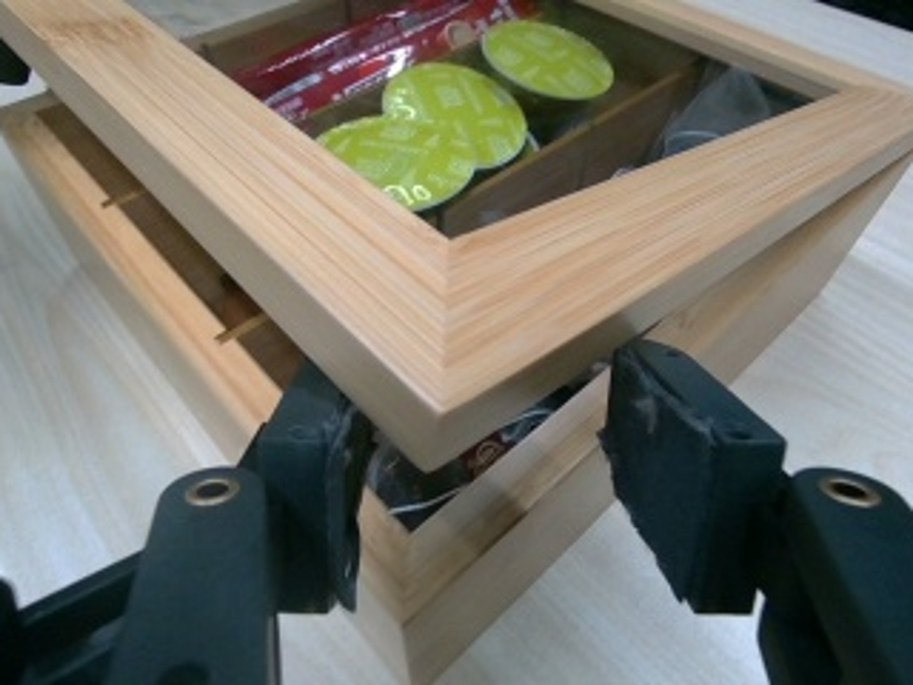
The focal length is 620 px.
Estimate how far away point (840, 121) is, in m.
0.172
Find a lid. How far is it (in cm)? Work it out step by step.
Position in the image: (540, 55)
Edge pixels: (483, 38), (613, 82)
Size in pixels = √((613 - 483)² + (82 - 38)²) = 137 px
Real size ≈ 5.3 cm
Distance from the camera = focal length × real size / size in pixels = 620 × 5.3 / 137 = 24.0 cm
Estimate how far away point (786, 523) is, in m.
0.066
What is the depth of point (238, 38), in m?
0.252
